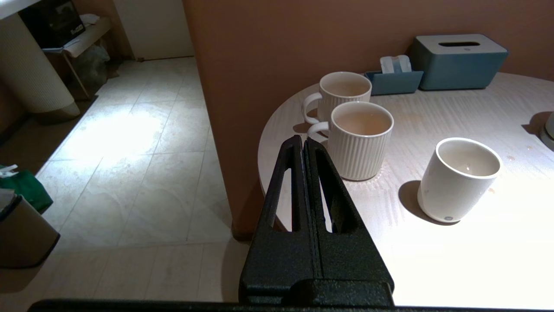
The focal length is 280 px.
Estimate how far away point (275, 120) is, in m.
0.571
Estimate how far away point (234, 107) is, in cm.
78.0
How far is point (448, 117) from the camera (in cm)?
57.9
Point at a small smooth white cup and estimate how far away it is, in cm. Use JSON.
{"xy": [458, 179], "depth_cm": 32.9}
